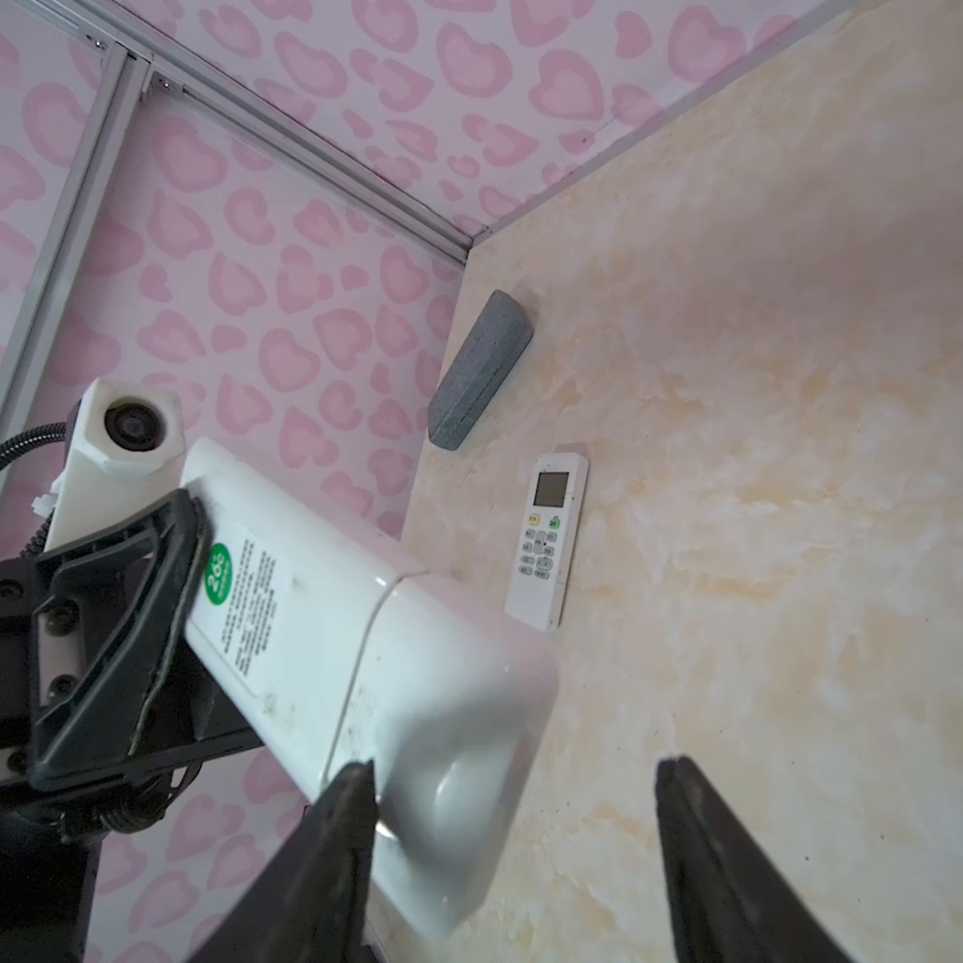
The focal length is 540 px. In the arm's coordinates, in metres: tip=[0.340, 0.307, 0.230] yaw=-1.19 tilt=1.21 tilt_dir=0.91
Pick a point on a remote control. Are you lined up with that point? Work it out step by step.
Remote control: pixel (547, 540)
Where the gripper would land if it went straight down: (503, 791)
Error right in the image ≈ -0.207 m, ignoring height (the point only appears right of the landing spot because of the viewpoint)
Error up in the image ≈ 0.156 m
Image right, in the arm's axes = (cos(yaw), sin(yaw)) = (cos(-1.19), sin(-1.19)) = (0.372, -0.928)
Image up, in the arm's axes = (-sin(yaw), cos(yaw)) = (0.928, 0.372)
Move = error right × image right + error up × image up = -0.207 × (0.372, -0.928) + 0.156 × (0.928, 0.372) = (0.068, 0.250) m
Target = tip + move = (0.340, 0.307) + (0.068, 0.250) = (0.408, 0.557) m
Distance to move = √(0.068² + 0.250²) = 0.259 m
Lined up (within 0.02 m)? 0.259 ≥ 0.02, so no
